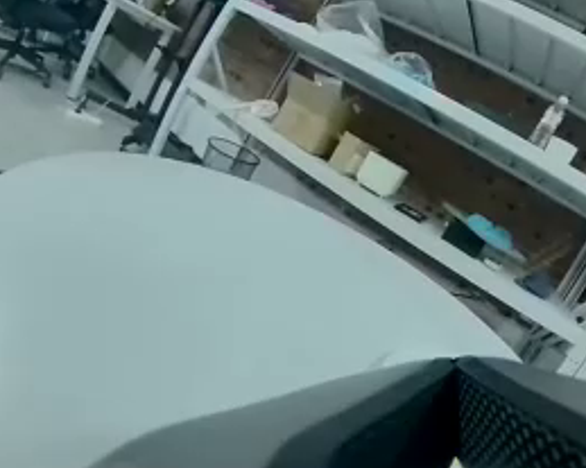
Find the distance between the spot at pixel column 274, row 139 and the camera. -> Around 129.8 centimeters.
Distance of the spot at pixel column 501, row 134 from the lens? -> It's 83.2 centimeters away.
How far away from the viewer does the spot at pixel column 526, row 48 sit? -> Around 96.6 centimeters.
